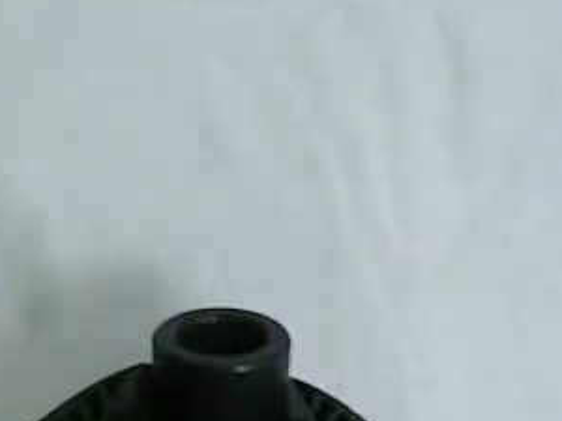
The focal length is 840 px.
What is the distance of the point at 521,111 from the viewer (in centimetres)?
14.9

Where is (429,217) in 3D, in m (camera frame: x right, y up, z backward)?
(0.025, -0.001, -0.145)

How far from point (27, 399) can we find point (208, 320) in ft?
0.113

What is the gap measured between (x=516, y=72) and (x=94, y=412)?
9.1 centimetres

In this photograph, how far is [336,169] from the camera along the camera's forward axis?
144mm

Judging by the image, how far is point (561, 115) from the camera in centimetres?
15.0

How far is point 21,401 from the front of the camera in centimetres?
13.5

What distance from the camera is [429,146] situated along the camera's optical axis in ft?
0.481

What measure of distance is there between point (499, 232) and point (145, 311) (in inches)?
2.43

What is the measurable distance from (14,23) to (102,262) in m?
0.042

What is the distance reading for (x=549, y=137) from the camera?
14.9cm

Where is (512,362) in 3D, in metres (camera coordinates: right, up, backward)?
(0.039, -0.026, -0.144)

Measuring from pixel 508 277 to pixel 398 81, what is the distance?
3.9 centimetres

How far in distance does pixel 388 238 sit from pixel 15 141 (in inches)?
2.53

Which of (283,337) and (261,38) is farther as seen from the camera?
(261,38)

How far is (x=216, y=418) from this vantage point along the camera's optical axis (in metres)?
0.114

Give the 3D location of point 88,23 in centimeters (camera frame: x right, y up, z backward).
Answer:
(-3.2, 3.1, -14.2)

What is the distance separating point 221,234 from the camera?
0.463ft

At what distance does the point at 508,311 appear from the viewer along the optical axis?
0.145m

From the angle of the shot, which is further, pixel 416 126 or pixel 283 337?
pixel 416 126

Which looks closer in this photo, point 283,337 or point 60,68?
point 283,337
